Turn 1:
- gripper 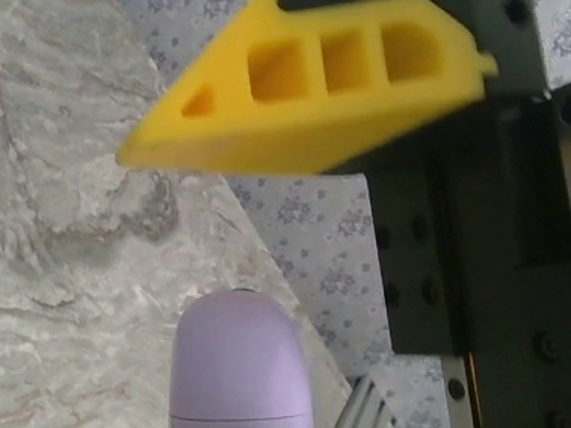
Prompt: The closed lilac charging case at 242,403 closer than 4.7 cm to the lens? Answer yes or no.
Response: No

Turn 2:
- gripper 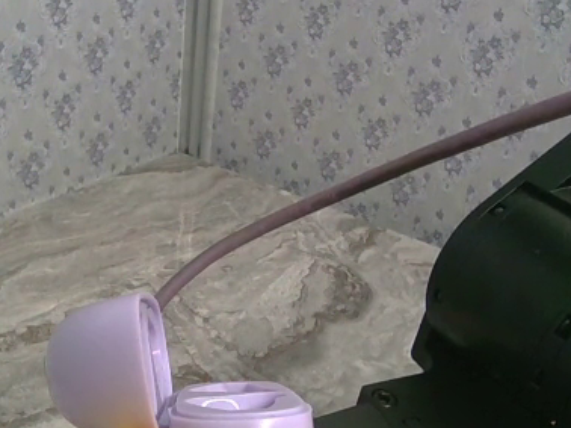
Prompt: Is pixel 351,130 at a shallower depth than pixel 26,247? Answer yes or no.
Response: No

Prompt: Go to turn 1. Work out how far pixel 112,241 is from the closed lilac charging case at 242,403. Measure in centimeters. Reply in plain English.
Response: A string stretched from pixel 112,241 to the closed lilac charging case at 242,403 would measure 47.7 cm.

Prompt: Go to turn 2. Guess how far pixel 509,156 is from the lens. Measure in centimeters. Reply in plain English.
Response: The scene depth at pixel 509,156 is 73.8 cm.

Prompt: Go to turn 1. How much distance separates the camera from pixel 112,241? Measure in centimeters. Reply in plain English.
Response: The distance between the lens and pixel 112,241 is 52.0 cm.

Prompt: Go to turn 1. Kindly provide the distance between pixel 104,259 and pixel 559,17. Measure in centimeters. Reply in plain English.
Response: The distance from pixel 104,259 to pixel 559,17 is 55.3 cm.

